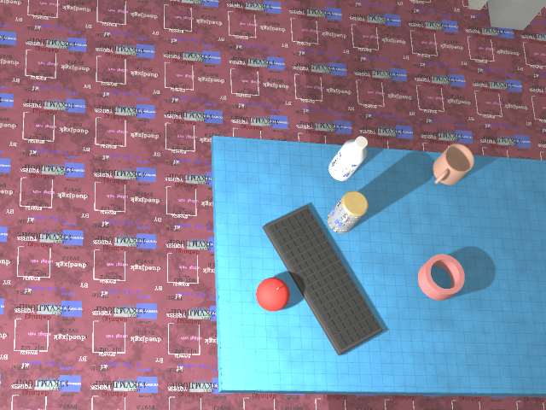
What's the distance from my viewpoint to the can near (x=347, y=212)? Approximately 264 cm.
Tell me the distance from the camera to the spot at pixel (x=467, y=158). About 287 cm.
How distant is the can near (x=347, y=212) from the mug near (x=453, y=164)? They're about 42 cm apart.
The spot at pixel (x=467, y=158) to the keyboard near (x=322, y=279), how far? approx 52 cm
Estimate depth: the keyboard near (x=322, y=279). The camera is 267 cm from the keyboard near (x=322, y=279).
